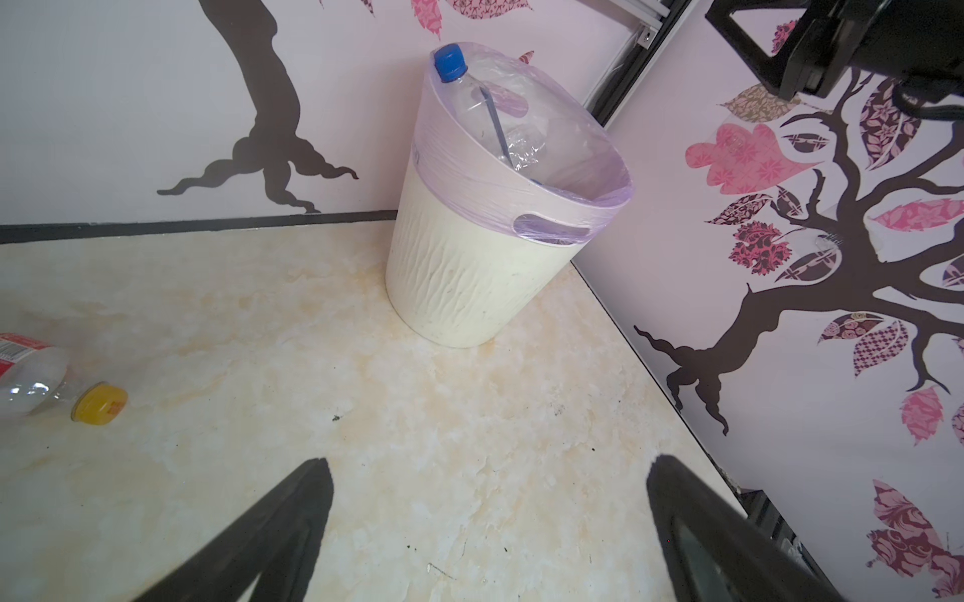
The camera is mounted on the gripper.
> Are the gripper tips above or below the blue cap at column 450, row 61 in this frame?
below
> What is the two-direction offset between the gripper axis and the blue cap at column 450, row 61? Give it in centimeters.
left 3.6, then up 12.7
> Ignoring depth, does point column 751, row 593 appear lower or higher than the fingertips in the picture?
lower
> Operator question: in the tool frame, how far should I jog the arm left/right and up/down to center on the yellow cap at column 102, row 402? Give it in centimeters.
left 32.7, then down 12.2
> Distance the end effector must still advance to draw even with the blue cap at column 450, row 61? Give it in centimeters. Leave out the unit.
34.1
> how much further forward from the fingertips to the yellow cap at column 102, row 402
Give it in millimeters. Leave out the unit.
152
